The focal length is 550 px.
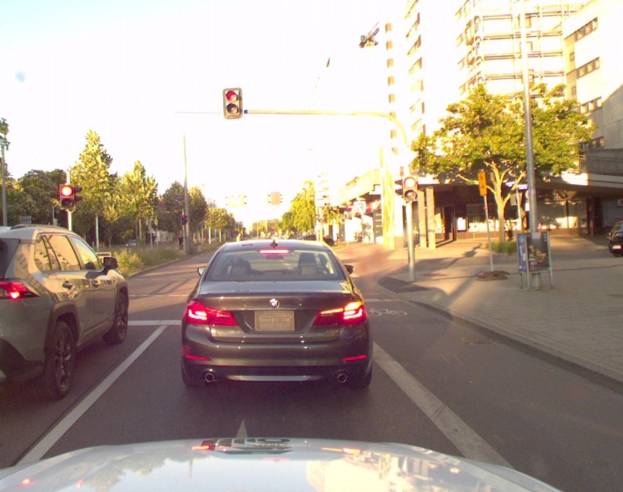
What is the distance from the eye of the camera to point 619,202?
47.2 meters

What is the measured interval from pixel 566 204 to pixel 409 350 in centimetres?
4811

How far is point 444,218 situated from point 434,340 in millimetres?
46152

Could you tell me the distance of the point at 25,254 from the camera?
4573 mm

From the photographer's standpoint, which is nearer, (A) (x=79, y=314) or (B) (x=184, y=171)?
(A) (x=79, y=314)

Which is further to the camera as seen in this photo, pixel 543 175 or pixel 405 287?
pixel 543 175

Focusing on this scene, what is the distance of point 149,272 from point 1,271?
727 inches

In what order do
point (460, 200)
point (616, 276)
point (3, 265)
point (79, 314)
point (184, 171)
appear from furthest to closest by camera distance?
point (460, 200)
point (184, 171)
point (616, 276)
point (79, 314)
point (3, 265)

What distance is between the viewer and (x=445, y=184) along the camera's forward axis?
4205 centimetres

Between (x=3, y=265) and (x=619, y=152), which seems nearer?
(x=3, y=265)

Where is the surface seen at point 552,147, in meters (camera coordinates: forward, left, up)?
(32.14, -12.90, 5.37)

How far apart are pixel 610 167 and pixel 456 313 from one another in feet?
129

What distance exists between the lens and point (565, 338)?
24.4 feet

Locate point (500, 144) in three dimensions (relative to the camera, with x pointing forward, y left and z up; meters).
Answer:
(31.54, -10.00, 5.53)

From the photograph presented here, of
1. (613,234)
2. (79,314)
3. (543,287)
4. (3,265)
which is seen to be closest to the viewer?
(3,265)

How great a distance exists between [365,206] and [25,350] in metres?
52.5

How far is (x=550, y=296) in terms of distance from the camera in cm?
1122

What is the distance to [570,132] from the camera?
3209cm

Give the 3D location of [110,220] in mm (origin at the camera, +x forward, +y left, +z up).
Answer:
(69116, 26952, 3279)

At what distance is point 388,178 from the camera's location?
43877mm

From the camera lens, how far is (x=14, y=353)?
4.17m

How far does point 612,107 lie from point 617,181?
49.9ft

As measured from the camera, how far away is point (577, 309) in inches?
378
